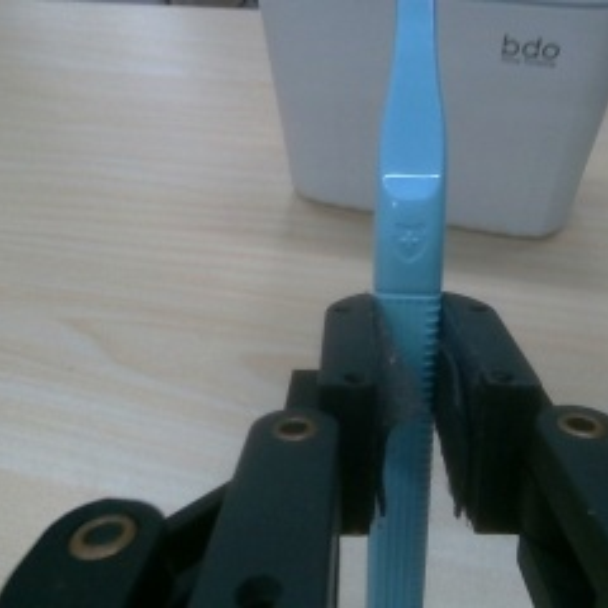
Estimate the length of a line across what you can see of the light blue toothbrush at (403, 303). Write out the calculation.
Real size ≈ 1.0 cm
Endpoints: (378, 303), (439, 305)
Apparent size = √((439 - 378)² + (305 - 303)²) = 61 px
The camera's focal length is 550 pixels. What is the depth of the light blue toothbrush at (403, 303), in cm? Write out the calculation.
Distance = focal length · real size / apparent size = 550 · 1.0 / 61 = 9.0 cm
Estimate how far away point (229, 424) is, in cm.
21.1
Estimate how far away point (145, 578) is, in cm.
5.3
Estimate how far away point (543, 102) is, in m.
0.21
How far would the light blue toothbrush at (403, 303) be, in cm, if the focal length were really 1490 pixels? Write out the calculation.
Distance = focal length · real size / apparent size = 1490 · 1.0 / 61 = 24.4 cm
